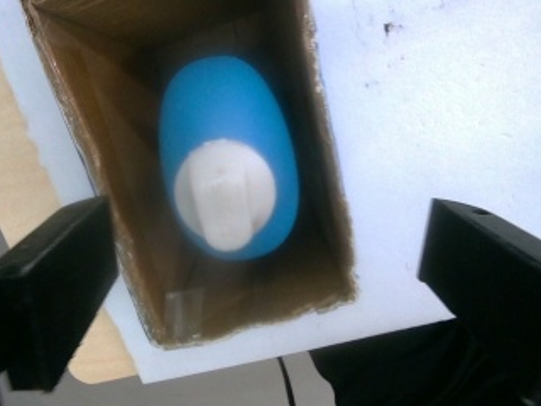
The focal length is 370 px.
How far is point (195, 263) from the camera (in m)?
0.250
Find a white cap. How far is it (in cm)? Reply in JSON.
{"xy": [225, 198], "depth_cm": 10.9}
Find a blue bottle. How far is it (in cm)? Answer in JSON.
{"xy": [229, 109], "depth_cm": 13.1}
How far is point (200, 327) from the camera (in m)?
0.172
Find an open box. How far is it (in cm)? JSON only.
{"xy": [333, 210], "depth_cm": 15.4}
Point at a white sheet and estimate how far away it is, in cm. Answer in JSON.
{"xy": [465, 102], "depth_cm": 28.3}
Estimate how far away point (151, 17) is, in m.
0.198
